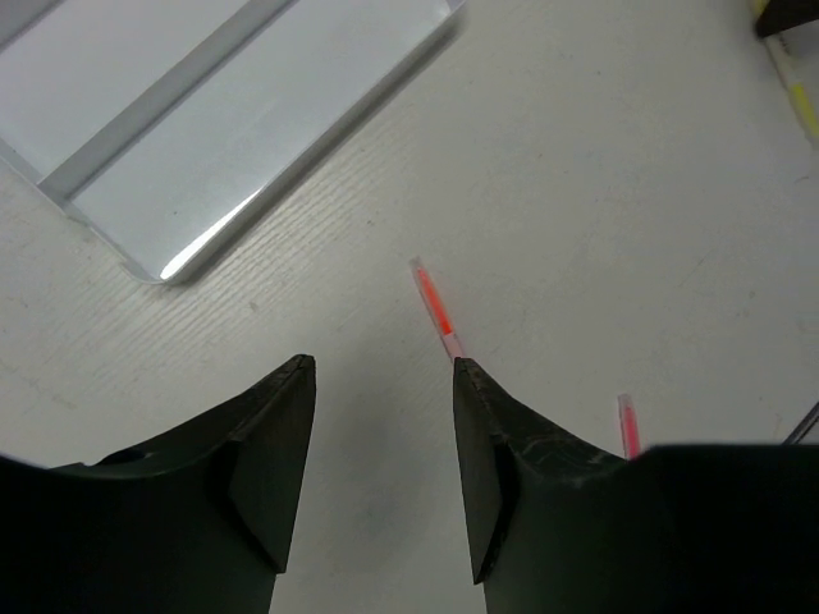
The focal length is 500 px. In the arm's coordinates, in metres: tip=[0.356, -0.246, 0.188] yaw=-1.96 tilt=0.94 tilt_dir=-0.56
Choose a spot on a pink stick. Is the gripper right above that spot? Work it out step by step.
Pink stick: at (435, 311)
Going straight down, the gripper lands at: (330, 348)
Error right in the picture ≈ 0.067 m
Error up in the picture ≈ 0.023 m
Picture right, in the arm's axes = (cos(yaw), sin(yaw)) = (cos(-1.96), sin(-1.96)) = (-0.379, -0.925)
Picture up, in the arm's axes = (-sin(yaw), cos(yaw)) = (0.925, -0.379)
Move = error right × picture right + error up × picture up = 0.067 × (-0.379, -0.925) + 0.023 × (0.925, -0.379) = (-0.004, -0.071) m
New position = tip + move = (0.356, -0.246) + (-0.004, -0.071) = (0.352, -0.317) m
Length of the move = √((-0.004)² + (-0.071)²) = 0.071 m
Lined up (within 0.02 m)? 0.071 ≥ 0.02, so no
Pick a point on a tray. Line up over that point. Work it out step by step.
Tray: at (230, 166)
Going straight down, the gripper lands at: (330, 348)
Error right in the picture ≈ -0.062 m
Error up in the picture ≈ 0.109 m
Picture right, in the arm's axes = (cos(yaw), sin(yaw)) = (cos(-1.96), sin(-1.96)) = (-0.379, -0.925)
Picture up, in the arm's axes = (-sin(yaw), cos(yaw)) = (0.925, -0.379)
Move = error right × picture right + error up × picture up = -0.062 × (-0.379, -0.925) + 0.109 × (0.925, -0.379) = (0.124, 0.016) m
New position = tip + move = (0.356, -0.246) + (0.124, 0.016) = (0.480, -0.230) m
Length of the move = √(0.124² + 0.016²) = 0.125 m
Lined up to begin with (within 0.02 m)? 0.125 ≥ 0.02, so no
